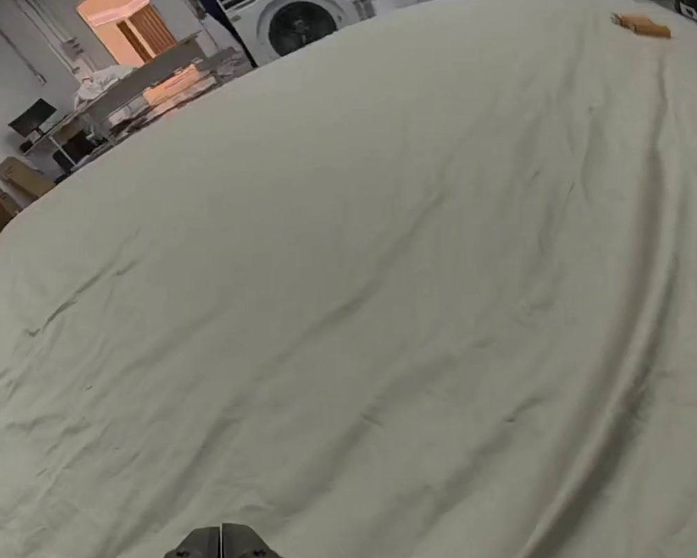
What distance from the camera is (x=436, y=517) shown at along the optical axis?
138 mm

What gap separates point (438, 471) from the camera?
0.15m

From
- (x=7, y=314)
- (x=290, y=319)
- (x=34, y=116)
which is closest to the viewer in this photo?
(x=290, y=319)

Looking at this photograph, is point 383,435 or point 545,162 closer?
point 383,435

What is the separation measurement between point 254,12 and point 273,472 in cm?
214.8

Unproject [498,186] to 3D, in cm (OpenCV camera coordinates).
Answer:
(10.8, -6.7, 27.3)

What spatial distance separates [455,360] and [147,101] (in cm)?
750.5

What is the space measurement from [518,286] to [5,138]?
265.03 inches

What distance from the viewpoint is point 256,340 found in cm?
23.9

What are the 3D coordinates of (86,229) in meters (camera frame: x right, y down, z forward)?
(-0.414, -0.098, 0.545)

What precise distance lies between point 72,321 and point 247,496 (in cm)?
31.3

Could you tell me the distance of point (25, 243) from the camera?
0.71 m

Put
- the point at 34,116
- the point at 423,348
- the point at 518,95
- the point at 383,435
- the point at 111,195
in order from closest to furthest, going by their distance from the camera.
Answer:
the point at 383,435
the point at 423,348
the point at 518,95
the point at 111,195
the point at 34,116

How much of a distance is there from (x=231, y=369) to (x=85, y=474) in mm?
127

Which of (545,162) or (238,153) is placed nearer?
(545,162)

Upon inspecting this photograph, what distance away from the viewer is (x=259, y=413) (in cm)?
19.9

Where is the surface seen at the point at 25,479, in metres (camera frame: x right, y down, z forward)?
(-0.247, 0.152, 0.206)

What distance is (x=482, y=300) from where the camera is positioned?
210mm

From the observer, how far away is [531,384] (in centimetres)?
16.7

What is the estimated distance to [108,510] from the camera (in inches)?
6.81

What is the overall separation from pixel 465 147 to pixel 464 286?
0.16 meters

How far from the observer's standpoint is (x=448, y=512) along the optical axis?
138mm
